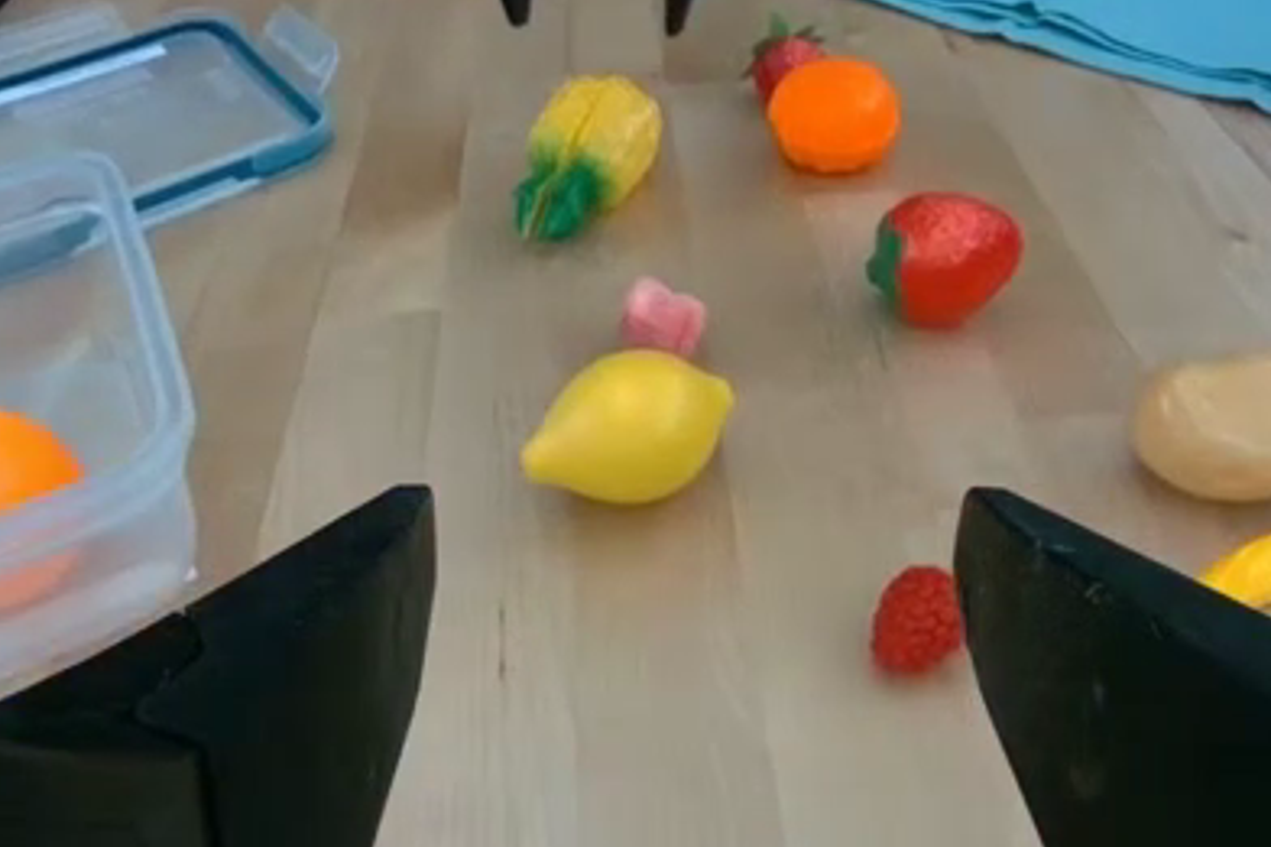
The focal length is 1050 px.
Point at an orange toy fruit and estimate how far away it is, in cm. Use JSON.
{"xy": [838, 98], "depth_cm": 41.9}
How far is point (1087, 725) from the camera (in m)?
0.080
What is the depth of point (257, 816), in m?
0.065
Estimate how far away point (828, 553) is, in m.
0.296
